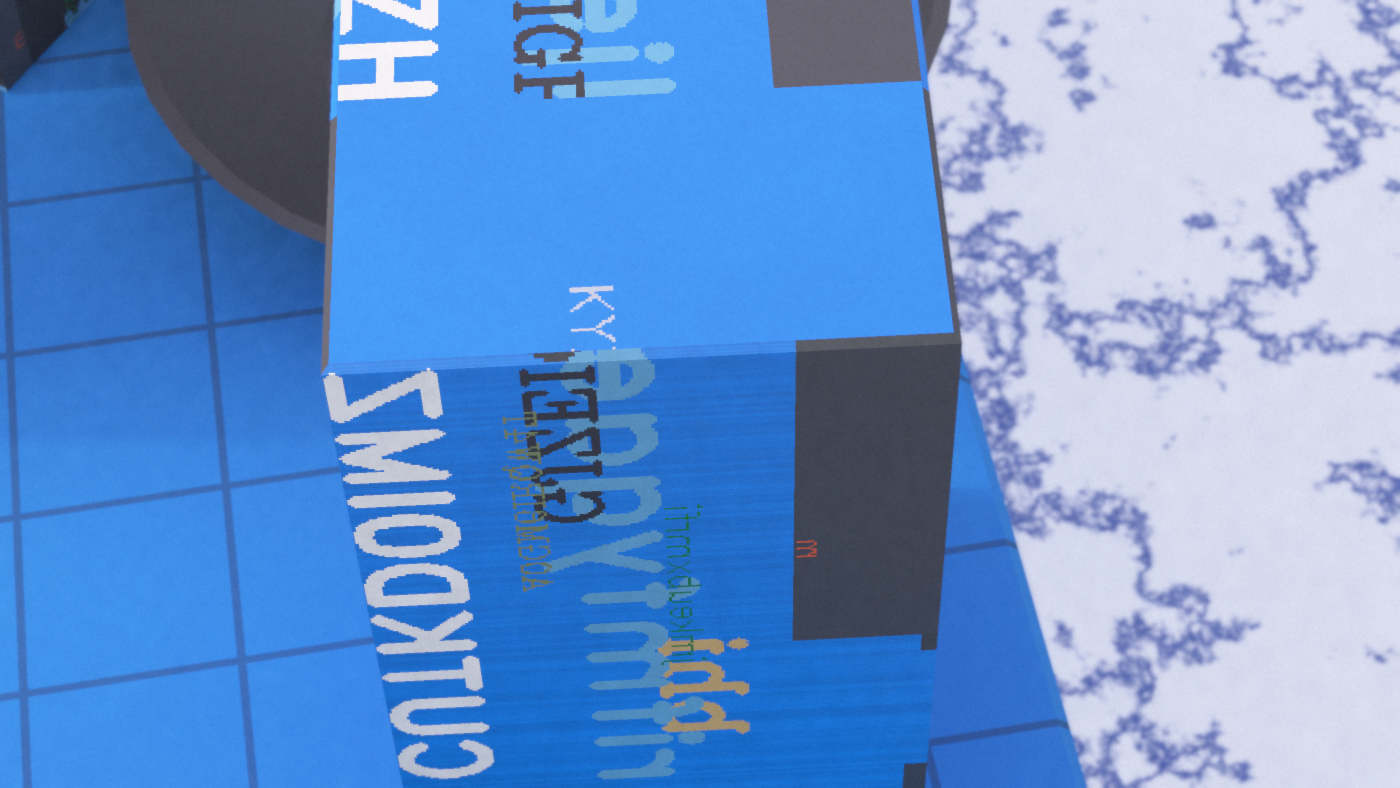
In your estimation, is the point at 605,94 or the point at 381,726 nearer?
the point at 605,94

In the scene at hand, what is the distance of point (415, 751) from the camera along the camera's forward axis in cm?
34.3

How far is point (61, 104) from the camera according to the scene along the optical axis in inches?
20.67

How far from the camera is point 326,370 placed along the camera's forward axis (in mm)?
285

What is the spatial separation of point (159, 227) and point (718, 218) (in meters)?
0.232

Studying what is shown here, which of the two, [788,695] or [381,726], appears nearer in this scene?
[788,695]

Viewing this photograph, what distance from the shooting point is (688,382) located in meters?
0.289

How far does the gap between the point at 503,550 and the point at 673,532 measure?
1.8 centimetres

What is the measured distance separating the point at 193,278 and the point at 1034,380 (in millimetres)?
961

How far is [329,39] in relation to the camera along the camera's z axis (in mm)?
528

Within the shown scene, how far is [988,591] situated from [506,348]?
18.8 cm

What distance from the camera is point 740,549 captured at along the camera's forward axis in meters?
0.313

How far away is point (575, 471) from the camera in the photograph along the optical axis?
300 mm

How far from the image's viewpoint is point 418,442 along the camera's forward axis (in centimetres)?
29.5

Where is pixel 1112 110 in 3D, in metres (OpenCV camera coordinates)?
(0.214, -0.147, 1.534)

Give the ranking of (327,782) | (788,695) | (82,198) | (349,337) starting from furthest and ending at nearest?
1. (82,198)
2. (327,782)
3. (788,695)
4. (349,337)

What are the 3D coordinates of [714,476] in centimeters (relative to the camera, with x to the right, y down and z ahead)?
(0.1, 0.8, 30.2)

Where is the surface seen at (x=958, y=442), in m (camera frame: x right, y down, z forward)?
(0.042, 0.008, 0.476)

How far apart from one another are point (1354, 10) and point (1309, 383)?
0.255m

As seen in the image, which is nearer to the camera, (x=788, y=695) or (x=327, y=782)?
(x=788, y=695)

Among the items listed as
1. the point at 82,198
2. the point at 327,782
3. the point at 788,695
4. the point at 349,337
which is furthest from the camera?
the point at 82,198

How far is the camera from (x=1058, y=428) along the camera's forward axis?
1.411 metres

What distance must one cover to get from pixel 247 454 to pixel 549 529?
0.588 ft
